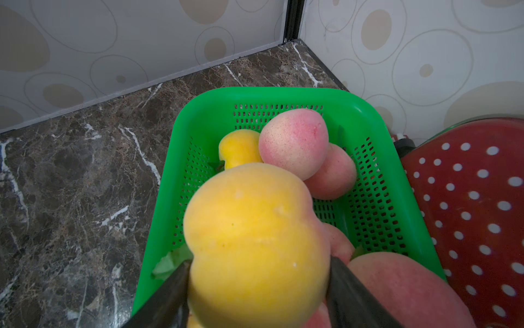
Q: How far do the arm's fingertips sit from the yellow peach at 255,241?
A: That's about 30 millimetres.
